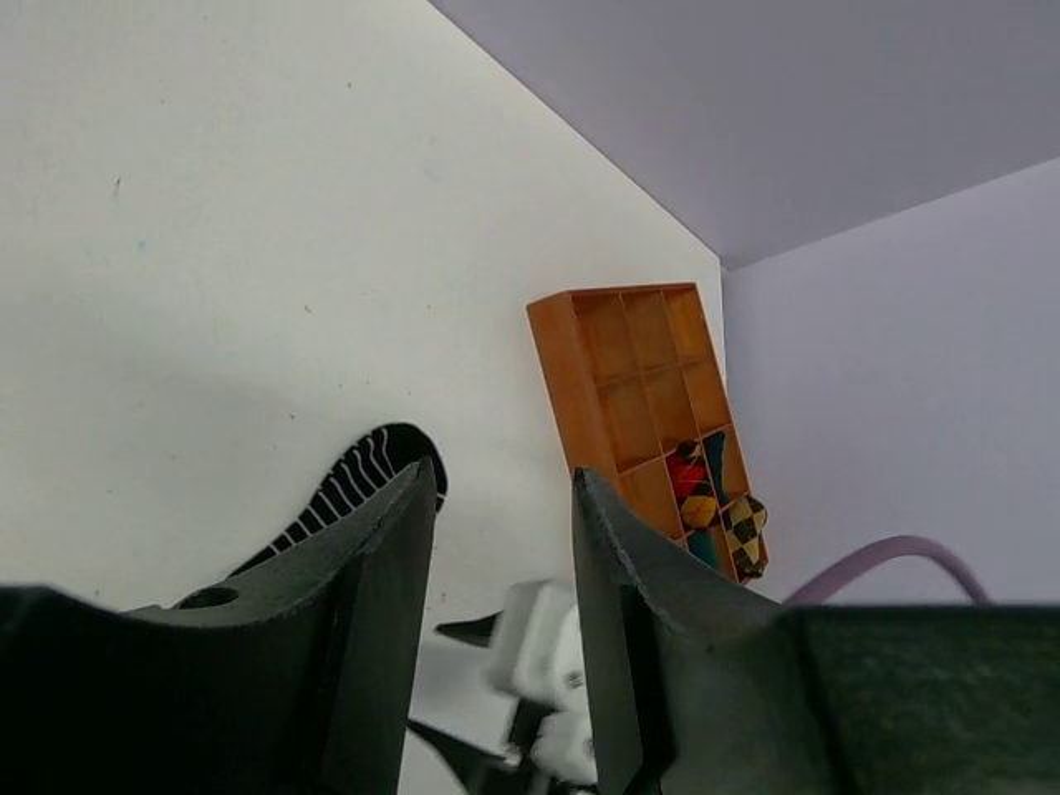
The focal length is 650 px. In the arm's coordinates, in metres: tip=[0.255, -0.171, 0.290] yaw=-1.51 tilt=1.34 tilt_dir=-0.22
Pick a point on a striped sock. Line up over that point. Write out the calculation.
Striped sock: pixel (395, 446)
Going straight down, the gripper lands at: (104, 549)
Error right in the image ≈ 0.167 m
Error up in the image ≈ 0.087 m
Image right, in the arm's axes = (cos(yaw), sin(yaw)) = (cos(-1.51), sin(-1.51)) = (0.061, -0.998)
Image up, in the arm's axes = (-sin(yaw), cos(yaw)) = (0.998, 0.061)
Move = error right * image right + error up * image up = 0.167 * (0.061, -0.998) + 0.087 * (0.998, 0.061) = (0.097, -0.161) m
New position = tip + move = (0.255, -0.171) + (0.097, -0.161) = (0.352, -0.332) m
Length of the move = sqrt(0.097^2 + (-0.161)^2) = 0.188 m
Lined up already (within 0.02 m)? 0.188 >= 0.02, so no
